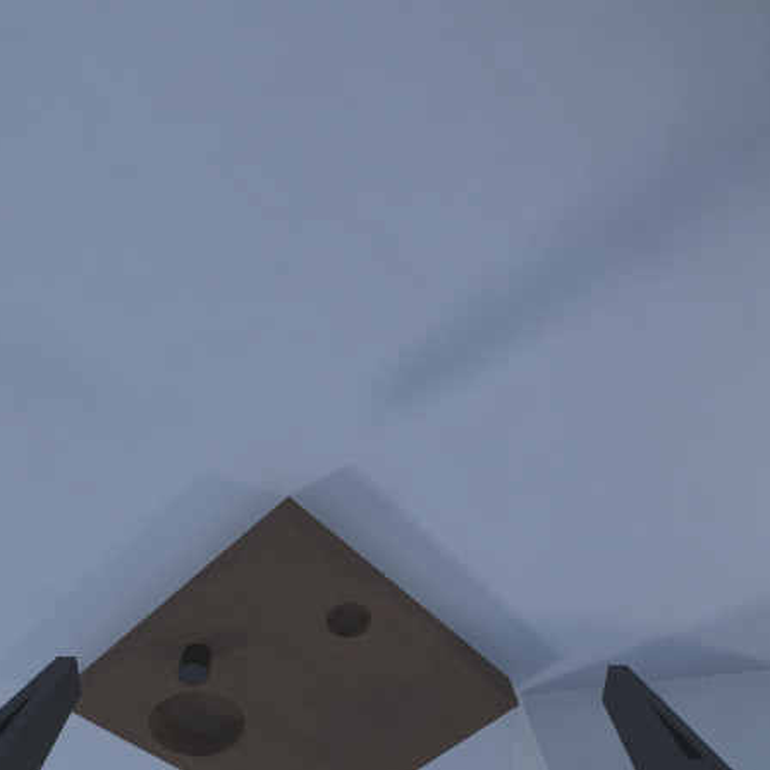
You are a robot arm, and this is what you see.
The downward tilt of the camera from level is 67°.
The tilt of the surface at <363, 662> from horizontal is 0°.
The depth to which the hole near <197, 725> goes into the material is 0.008m.
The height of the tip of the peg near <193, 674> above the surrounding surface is 0.007m.
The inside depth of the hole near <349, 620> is 0.004m.
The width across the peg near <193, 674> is 0.008m.
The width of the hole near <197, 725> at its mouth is 0.029m.
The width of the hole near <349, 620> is 0.013m.
